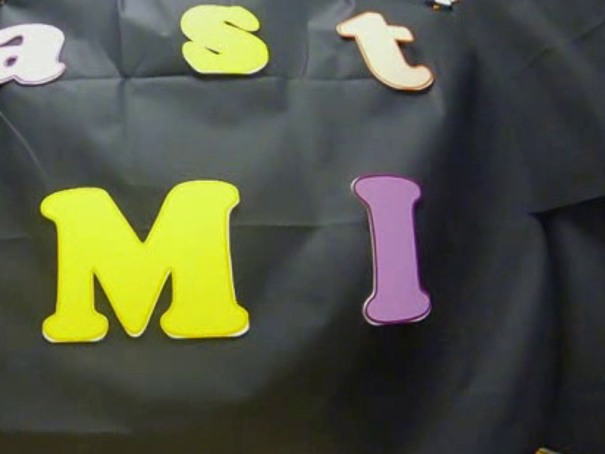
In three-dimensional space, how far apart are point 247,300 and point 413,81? ~51.0 cm
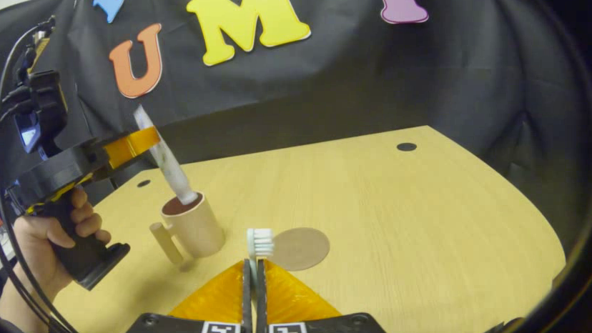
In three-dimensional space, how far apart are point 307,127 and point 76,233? ~63.4 cm
